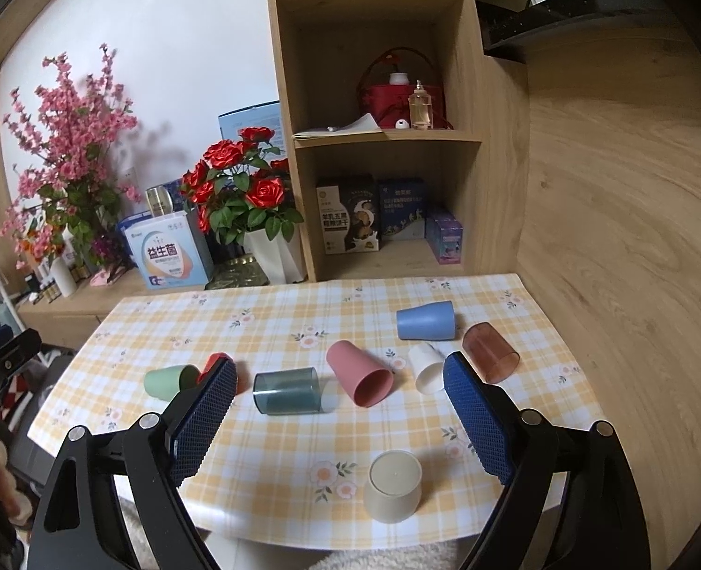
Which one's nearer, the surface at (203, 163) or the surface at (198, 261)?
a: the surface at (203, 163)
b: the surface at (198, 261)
a
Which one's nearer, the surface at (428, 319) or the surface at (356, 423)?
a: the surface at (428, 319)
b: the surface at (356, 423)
b
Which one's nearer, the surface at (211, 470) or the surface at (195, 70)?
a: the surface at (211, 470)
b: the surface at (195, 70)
a
